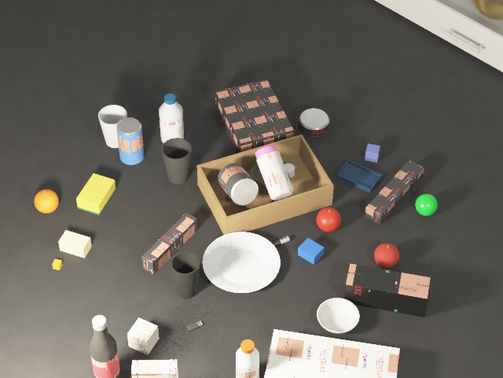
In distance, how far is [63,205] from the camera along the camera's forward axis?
3065mm

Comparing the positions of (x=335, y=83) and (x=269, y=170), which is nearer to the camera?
(x=269, y=170)

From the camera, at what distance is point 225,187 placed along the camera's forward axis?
2993 millimetres

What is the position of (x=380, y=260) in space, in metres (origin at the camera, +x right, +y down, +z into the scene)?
(0.318, 0.176, 2.902)

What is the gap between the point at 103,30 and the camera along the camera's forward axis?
3536mm

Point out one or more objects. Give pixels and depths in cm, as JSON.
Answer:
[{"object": "cup", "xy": [177, 159], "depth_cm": 303.1}, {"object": "block", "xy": [310, 250], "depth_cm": 293.3}]

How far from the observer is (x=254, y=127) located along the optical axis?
3174mm

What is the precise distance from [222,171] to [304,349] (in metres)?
0.561

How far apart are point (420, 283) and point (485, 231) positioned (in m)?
0.310

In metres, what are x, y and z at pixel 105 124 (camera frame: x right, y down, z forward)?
(-0.389, -0.171, 3.130)

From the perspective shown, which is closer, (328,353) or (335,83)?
(328,353)

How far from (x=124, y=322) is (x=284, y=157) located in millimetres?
664

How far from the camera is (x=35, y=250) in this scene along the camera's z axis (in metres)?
2.966

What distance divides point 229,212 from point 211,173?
121mm

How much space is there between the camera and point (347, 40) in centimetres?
351.1

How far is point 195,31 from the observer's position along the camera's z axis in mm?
3534

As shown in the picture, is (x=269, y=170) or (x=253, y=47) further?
(x=253, y=47)

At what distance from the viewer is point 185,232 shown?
2961 millimetres
